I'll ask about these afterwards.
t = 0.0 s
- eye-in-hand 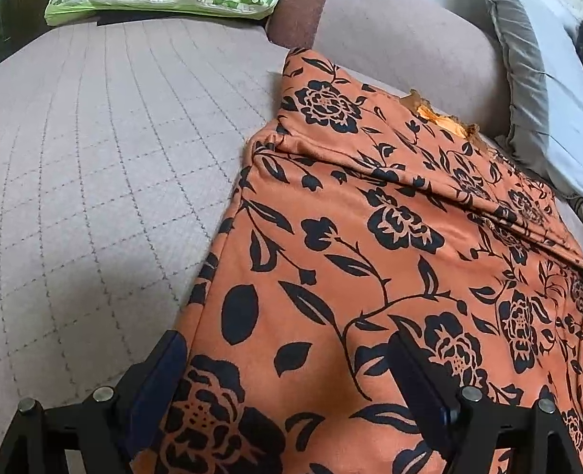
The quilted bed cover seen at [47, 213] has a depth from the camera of 14.3 cm.
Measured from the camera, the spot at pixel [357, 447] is 10.8 cm away.
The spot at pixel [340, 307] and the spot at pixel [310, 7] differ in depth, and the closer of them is the spot at pixel [340, 307].
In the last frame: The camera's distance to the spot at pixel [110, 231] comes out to 15.1 cm.
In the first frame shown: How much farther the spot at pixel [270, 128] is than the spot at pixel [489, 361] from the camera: 7.3 cm.
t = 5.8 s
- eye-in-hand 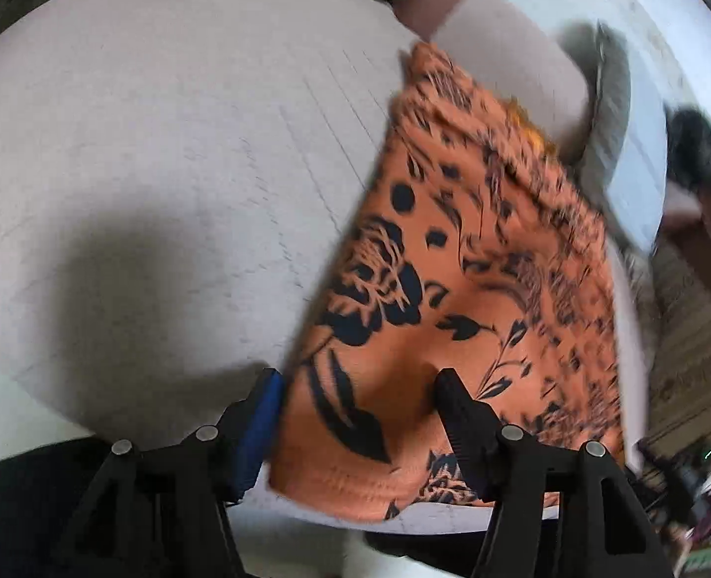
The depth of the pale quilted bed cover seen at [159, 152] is 11.8 cm.
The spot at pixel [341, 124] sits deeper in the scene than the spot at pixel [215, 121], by 4.8 cm.
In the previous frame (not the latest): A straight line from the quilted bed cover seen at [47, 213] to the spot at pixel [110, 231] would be 5.3 cm long.
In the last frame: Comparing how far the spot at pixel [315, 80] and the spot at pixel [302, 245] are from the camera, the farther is the spot at pixel [315, 80].
